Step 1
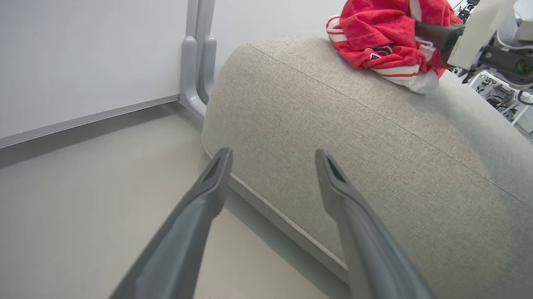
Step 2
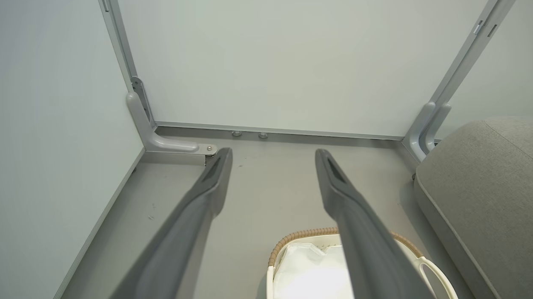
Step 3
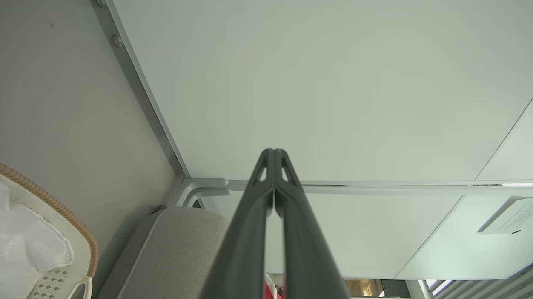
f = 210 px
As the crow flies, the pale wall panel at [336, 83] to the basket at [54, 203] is 624 millimetres.
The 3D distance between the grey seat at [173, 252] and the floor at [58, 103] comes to 443 millimetres.
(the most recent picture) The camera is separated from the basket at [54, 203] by 302 millimetres.
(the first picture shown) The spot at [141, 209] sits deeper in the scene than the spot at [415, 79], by 135 millimetres.
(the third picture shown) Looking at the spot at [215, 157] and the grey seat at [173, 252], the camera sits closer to the grey seat at [173, 252].
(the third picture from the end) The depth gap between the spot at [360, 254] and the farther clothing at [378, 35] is 187 millimetres.
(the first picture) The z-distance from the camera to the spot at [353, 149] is 244 millimetres.
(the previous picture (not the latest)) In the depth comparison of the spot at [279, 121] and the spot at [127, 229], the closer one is the spot at [127, 229].
